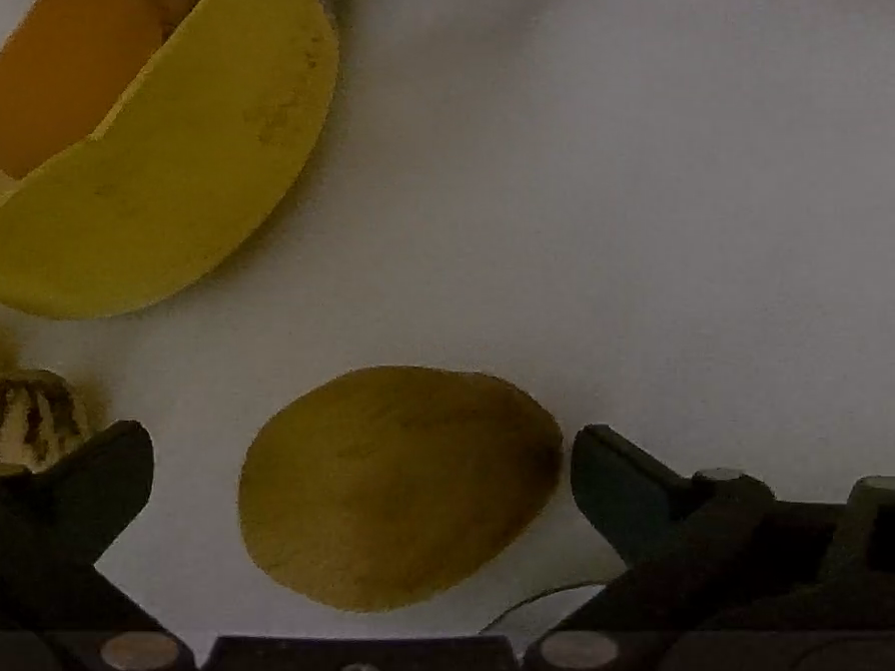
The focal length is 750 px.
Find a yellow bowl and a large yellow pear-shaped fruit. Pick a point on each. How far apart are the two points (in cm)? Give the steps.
Yellow bowl: at (132, 213), depth: about 19.6 cm
Large yellow pear-shaped fruit: at (388, 481), depth: about 14.1 cm
Offset in the image plane: about 8.7 cm
Depth offset = 19.6 - 14.1 = 5.5 cm
Straight-line distance = sqrt(offset in the image plane^2 + depth offset^2) = sqrt(8.7^2 + 5.5^2) = 10.3 cm
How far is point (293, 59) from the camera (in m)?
0.217
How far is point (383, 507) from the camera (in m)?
0.140
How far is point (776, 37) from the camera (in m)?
0.200
